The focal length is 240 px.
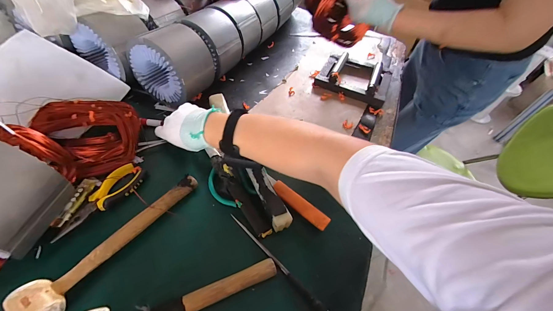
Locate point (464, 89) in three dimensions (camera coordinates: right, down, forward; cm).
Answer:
(53.9, -18.9, 68.0)

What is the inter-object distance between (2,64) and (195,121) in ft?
1.474

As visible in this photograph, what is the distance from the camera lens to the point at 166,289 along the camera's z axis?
324 mm

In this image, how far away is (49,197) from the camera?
1.052ft

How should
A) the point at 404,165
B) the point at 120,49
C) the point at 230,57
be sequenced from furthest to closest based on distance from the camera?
the point at 230,57 > the point at 120,49 > the point at 404,165

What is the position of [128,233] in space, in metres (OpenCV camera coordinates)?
(-0.223, 0.118, 0.357)

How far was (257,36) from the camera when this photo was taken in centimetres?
72.4

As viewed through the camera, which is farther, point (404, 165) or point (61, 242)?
point (61, 242)

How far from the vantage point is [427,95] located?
75.8cm

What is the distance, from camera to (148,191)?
0.446 m

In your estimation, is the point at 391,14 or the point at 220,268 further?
the point at 391,14

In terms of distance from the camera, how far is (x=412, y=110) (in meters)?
0.793

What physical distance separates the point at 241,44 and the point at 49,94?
1.442ft

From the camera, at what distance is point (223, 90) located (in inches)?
25.74

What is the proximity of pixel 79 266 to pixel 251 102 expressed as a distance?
46.9cm

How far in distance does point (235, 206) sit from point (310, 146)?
20.4cm

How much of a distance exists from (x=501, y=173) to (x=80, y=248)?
56.18 inches

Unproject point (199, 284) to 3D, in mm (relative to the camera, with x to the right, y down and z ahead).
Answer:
(-112, 187, 344)

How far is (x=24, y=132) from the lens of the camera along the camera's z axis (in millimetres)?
308

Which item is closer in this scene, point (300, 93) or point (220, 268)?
point (220, 268)

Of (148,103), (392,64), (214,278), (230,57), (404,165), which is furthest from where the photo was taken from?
(392,64)

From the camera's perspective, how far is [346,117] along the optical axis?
0.625 metres

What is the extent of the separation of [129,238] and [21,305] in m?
0.122
